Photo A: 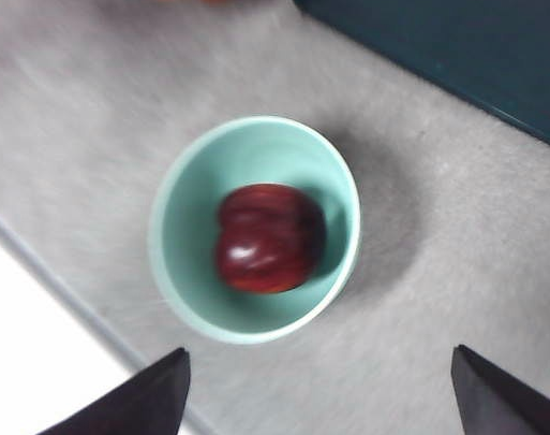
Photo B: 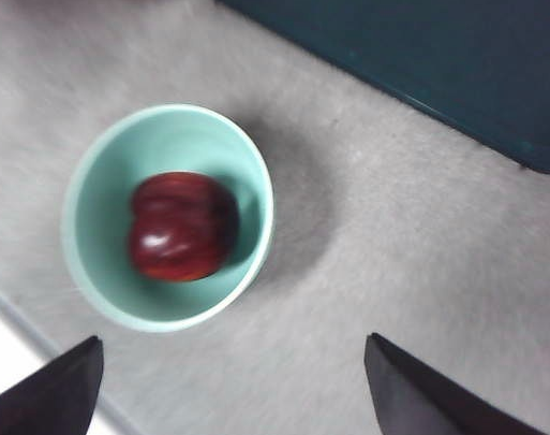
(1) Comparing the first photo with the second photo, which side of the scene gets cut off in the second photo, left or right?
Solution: Left.
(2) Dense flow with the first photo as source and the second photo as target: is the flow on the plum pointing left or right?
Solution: Left.
